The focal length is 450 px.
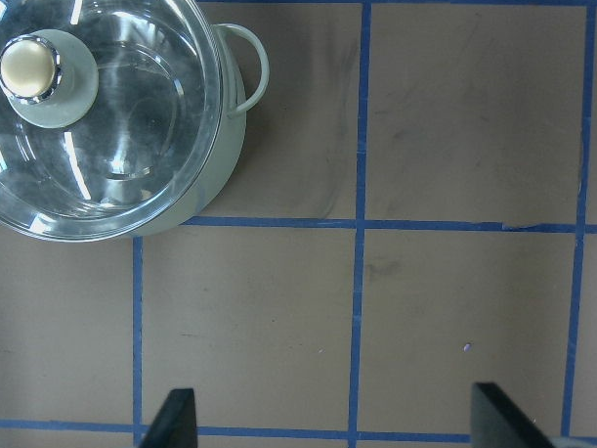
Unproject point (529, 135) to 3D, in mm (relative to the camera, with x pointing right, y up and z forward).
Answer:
(245, 94, 478)

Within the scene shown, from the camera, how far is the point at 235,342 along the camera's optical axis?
0.503 meters

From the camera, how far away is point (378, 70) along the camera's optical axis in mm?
477

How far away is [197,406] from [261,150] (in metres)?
0.295

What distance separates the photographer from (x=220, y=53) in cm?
35.8

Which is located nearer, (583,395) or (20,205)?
(20,205)

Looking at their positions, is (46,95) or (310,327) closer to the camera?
(46,95)

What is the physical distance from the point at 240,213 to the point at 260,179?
0.141 ft

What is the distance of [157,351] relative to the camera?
506 mm

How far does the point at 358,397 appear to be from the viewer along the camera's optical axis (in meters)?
0.503

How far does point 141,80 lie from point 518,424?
392mm

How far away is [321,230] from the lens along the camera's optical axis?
491 millimetres

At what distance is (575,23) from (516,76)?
81 millimetres

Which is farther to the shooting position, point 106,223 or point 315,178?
point 315,178

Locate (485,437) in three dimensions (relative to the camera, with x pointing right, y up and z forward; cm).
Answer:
(5.6, -6.4, 13.5)

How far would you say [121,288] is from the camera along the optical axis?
0.502 metres

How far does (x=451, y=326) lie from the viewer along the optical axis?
495 mm
